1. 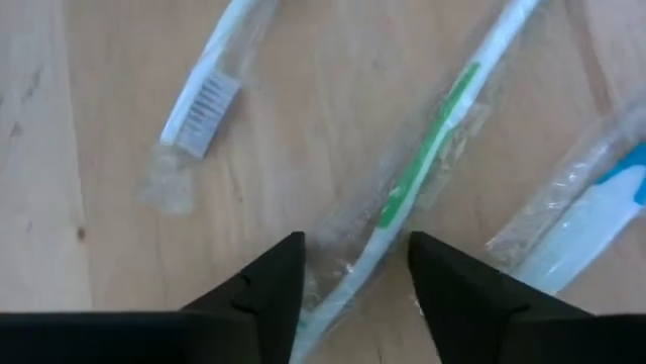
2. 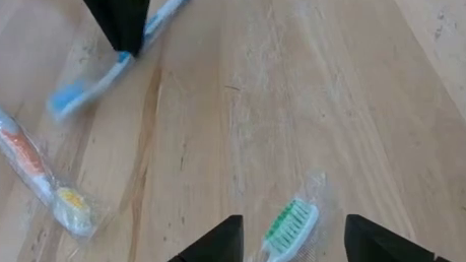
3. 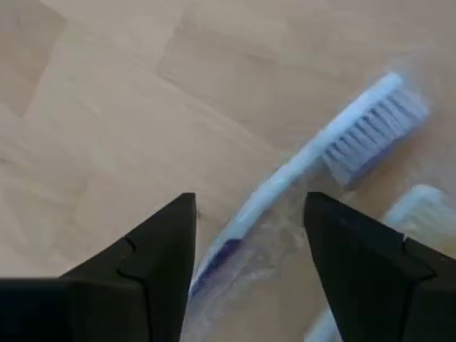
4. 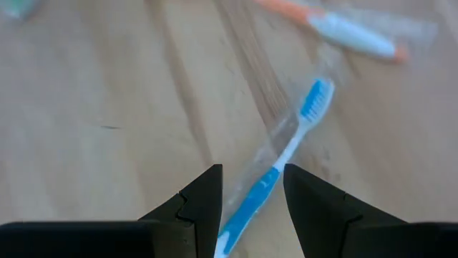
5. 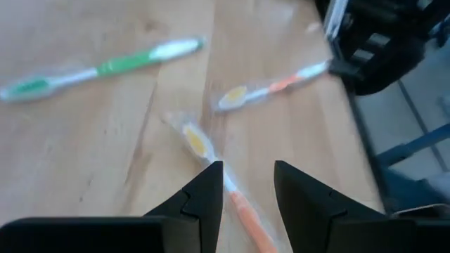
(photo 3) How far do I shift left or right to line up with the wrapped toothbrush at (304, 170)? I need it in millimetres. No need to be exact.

Looks like 17 millimetres right.

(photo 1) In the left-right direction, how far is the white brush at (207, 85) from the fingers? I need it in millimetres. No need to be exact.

Around 48 millimetres left.

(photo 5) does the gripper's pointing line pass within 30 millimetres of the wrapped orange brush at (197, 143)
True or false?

false

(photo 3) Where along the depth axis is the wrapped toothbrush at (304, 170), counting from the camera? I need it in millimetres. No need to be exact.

About 112 millimetres from the camera.

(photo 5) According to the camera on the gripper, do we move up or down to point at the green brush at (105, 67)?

Up, in the image.

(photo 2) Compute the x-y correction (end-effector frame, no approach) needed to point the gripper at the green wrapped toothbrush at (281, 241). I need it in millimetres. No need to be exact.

2 millimetres left and 29 millimetres down, then it's aligned.

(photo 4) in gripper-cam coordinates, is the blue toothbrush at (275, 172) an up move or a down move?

In the picture, down.

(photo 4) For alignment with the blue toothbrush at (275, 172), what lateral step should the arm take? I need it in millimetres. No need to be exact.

Best guess: 19 millimetres right.

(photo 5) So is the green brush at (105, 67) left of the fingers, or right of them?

Looks like left.

